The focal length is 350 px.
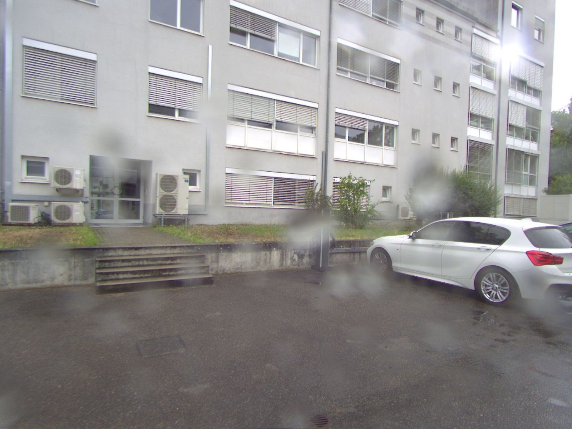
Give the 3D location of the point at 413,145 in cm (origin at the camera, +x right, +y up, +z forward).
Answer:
(682, 357, 1900)

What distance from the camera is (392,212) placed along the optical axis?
1830 cm

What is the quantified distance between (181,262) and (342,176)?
904 centimetres

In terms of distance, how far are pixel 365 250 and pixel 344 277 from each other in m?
1.10

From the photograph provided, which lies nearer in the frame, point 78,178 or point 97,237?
point 97,237

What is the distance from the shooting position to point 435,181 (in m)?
13.8

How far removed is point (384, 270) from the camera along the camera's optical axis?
319 inches

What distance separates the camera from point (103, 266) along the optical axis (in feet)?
20.5

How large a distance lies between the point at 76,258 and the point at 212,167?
24.3 ft

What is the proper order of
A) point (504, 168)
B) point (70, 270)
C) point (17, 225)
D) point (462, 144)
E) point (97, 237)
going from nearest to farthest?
1. point (70, 270)
2. point (97, 237)
3. point (17, 225)
4. point (462, 144)
5. point (504, 168)

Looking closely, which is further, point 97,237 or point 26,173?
point 26,173

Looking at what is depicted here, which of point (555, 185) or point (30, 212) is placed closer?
point (30, 212)

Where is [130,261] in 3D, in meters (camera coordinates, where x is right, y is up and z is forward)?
(-2.88, -0.83, 6.46)

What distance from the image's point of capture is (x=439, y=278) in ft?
22.5

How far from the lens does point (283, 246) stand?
8.47 meters

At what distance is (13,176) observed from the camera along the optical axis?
33.0ft

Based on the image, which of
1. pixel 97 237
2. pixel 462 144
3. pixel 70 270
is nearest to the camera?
pixel 70 270

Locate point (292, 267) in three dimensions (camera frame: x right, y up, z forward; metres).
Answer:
(0.17, -1.24, 8.64)

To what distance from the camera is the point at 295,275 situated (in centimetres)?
829

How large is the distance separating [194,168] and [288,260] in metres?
6.17

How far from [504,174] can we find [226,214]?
2002cm

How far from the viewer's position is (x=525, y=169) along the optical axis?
25562 mm

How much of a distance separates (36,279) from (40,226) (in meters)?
4.49
